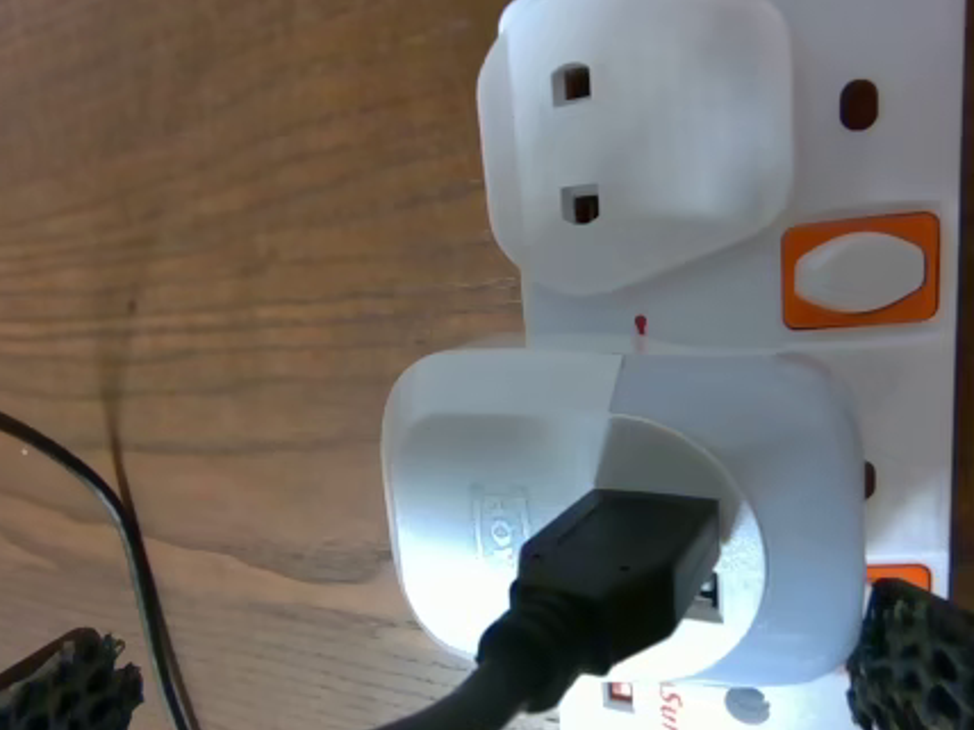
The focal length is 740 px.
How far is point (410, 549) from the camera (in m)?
0.11
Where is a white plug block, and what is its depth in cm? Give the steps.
Position in the image: (636, 80)
Edge pixels: (483, 143), (793, 143)
Apparent size = 793 - 483 = 310 px
True size ≈ 4.6 cm
Depth = focal length × true size / apparent size = 740 × 4.6 / 310 = 11.0 cm
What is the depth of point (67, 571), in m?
0.26
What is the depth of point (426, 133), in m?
0.16
